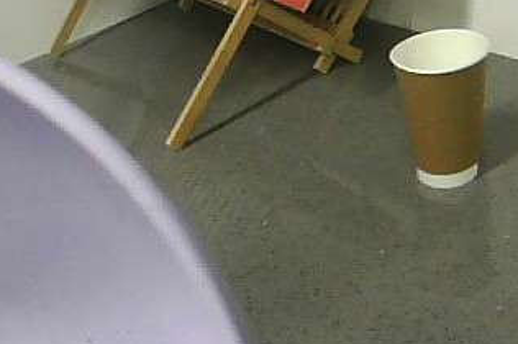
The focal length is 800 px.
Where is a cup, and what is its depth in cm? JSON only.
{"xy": [440, 63], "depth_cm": 77.0}
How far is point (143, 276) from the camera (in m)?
0.138
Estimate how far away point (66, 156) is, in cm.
12.9
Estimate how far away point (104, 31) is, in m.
1.320
